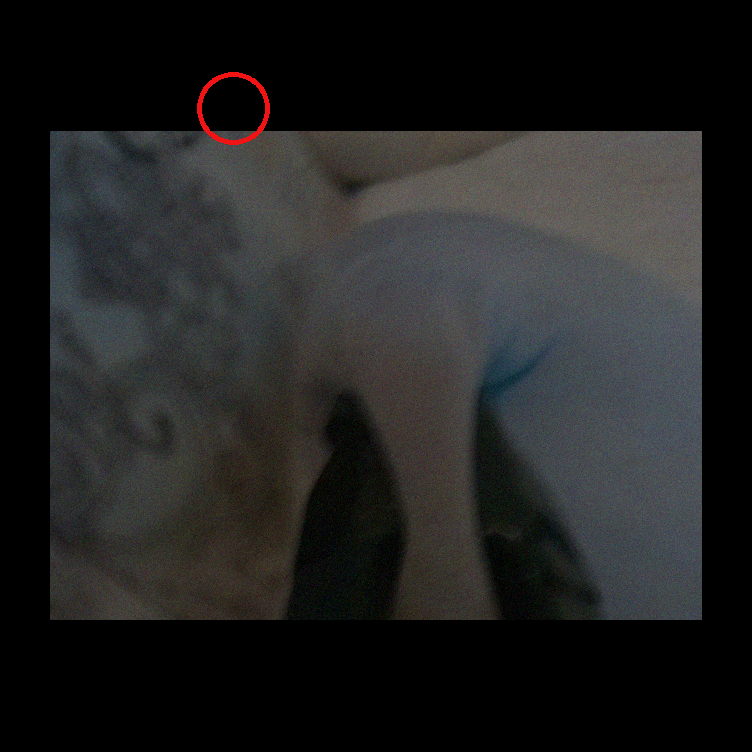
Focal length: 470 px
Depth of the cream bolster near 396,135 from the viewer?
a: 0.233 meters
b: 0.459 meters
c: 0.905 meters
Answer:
c
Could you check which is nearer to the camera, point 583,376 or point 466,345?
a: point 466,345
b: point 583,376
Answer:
a
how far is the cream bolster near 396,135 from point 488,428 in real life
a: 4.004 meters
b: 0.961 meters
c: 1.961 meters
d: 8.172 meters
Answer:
b
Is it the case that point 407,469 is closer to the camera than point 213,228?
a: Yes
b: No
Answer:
a
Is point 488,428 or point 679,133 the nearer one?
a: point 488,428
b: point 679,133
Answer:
a
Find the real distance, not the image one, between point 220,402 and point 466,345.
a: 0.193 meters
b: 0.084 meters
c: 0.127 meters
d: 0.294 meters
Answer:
c
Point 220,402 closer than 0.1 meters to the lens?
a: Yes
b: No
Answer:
b
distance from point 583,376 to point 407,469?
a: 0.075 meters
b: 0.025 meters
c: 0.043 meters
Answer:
a
